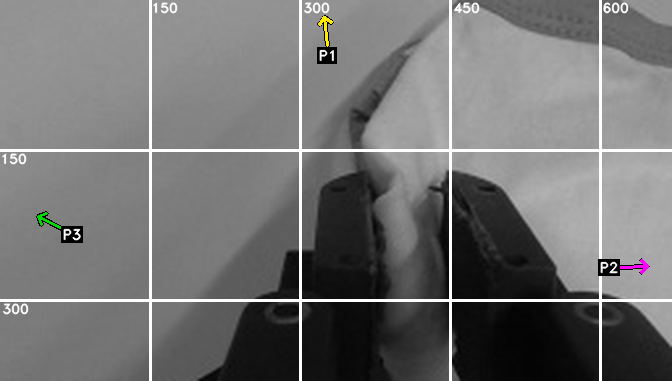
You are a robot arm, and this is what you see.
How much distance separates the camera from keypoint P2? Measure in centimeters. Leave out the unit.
9.6
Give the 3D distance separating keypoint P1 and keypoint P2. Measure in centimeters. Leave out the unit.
9.7
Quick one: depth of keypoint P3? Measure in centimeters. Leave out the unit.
11.8
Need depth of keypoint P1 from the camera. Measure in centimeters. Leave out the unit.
14.8
